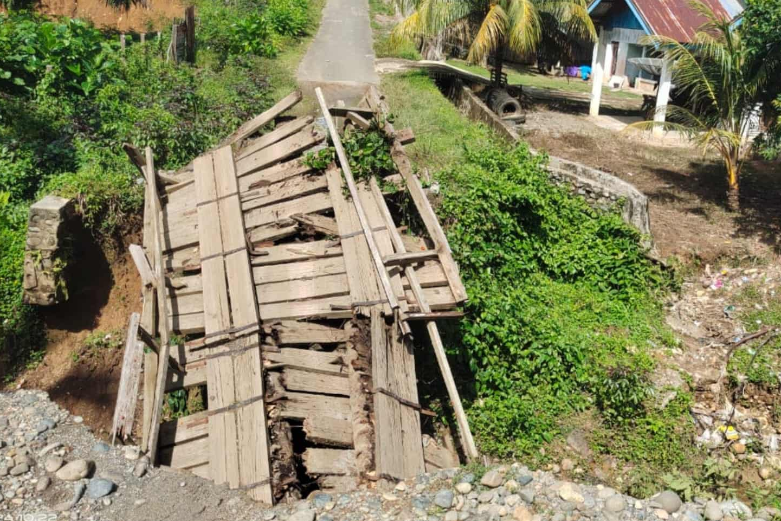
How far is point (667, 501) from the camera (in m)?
4.992
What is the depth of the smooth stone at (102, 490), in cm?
462.5
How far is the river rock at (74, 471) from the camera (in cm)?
470.3
